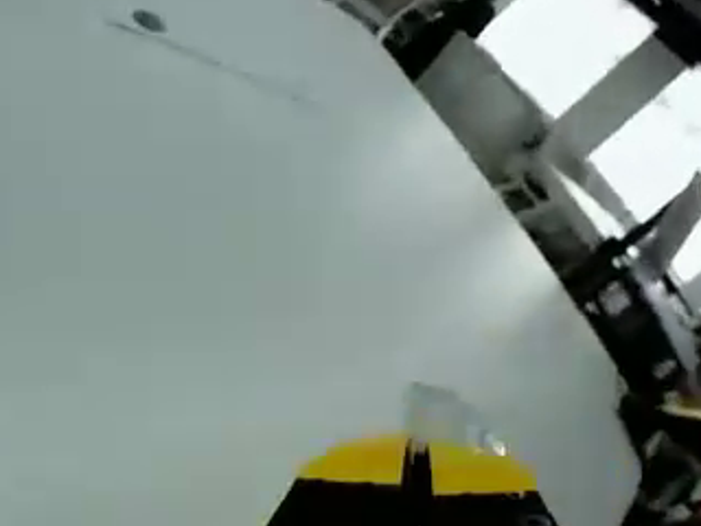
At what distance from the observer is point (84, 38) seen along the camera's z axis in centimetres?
29.6

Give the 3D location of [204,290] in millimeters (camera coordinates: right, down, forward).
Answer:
(-81, 16, 249)

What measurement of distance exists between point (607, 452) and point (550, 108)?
15.921ft

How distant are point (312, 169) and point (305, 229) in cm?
8.9

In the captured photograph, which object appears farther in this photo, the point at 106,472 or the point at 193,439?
the point at 193,439

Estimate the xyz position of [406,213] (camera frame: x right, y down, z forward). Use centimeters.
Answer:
(6.1, -5.3, 50.1)

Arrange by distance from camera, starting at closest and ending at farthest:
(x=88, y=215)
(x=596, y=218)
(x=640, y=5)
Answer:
(x=88, y=215) → (x=596, y=218) → (x=640, y=5)

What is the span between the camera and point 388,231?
0.45 meters

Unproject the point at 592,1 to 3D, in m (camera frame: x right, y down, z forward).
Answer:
(2.708, -3.003, 4.176)

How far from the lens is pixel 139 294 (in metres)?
0.22

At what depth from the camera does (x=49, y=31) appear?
0.27 meters

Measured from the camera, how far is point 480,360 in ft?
1.31

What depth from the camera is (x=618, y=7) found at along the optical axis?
399.2cm

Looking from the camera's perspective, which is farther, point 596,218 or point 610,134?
point 610,134

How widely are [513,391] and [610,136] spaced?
4.69 metres

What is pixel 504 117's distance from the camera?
144.9cm

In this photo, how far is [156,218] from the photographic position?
25.6 cm

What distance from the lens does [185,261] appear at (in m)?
0.25

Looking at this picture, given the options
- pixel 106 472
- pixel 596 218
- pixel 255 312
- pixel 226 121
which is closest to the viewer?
pixel 106 472

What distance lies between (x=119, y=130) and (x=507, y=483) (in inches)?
11.67

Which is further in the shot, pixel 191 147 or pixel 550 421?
pixel 550 421

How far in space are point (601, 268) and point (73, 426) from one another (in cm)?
96.5
